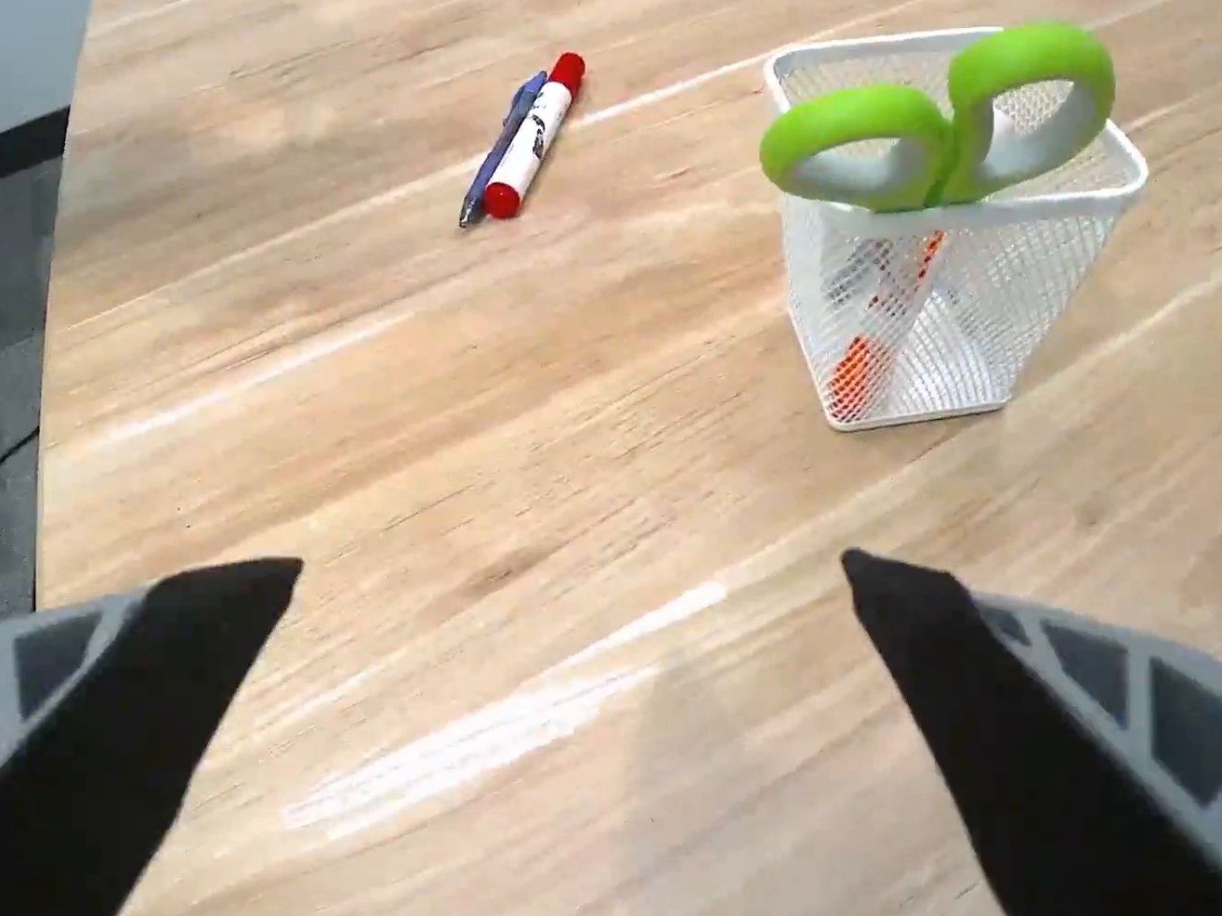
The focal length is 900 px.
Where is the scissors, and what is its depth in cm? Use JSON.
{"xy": [945, 159], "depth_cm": 20.9}
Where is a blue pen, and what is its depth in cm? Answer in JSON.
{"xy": [474, 211], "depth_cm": 43.4}
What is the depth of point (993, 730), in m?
0.082
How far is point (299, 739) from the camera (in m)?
0.263
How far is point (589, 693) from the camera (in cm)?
26.6
